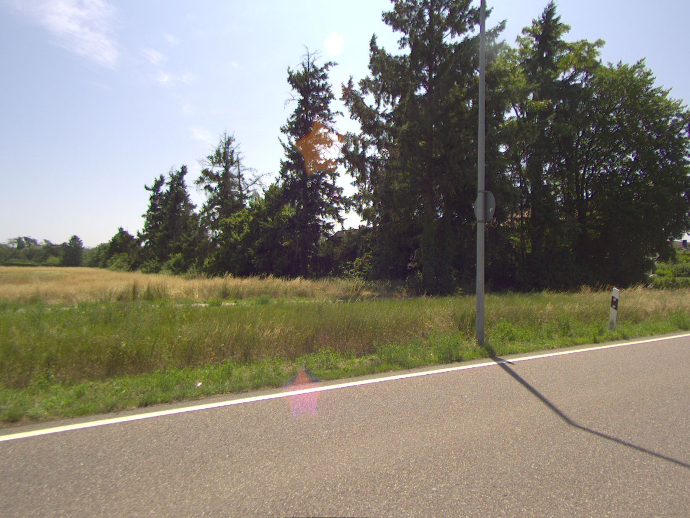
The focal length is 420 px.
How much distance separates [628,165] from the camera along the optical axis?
30.7m

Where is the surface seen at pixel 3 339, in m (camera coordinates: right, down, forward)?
(-4.72, 1.07, 5.67)

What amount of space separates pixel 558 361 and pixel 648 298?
1271 cm

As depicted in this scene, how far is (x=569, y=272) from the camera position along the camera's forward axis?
3256cm

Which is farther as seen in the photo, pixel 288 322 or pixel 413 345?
pixel 288 322

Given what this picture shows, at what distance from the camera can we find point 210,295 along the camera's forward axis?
19510mm

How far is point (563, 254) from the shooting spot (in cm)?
3166

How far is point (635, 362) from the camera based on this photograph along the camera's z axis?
23.1ft

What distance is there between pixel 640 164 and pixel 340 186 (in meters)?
23.9

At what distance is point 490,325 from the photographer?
1009 cm

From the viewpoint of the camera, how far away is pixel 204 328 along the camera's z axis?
274 inches

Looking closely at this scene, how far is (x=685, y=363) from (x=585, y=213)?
1140 inches

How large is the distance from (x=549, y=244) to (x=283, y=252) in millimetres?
23295

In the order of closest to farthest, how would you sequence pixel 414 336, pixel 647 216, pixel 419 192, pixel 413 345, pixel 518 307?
pixel 413 345 < pixel 414 336 < pixel 518 307 < pixel 419 192 < pixel 647 216

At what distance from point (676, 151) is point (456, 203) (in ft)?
59.1

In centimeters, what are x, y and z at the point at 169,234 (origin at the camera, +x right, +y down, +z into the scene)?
(-3081, -408, 7304)

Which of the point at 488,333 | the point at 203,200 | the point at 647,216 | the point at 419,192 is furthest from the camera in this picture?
the point at 203,200

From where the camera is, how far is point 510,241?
3205 centimetres

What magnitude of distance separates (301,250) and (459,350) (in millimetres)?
33735

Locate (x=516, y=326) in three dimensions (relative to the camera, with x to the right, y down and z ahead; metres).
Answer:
(3.73, 1.42, 9.39)

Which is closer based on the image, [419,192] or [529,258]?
[419,192]

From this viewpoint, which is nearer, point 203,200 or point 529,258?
point 529,258

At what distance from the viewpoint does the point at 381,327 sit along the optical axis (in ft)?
27.1
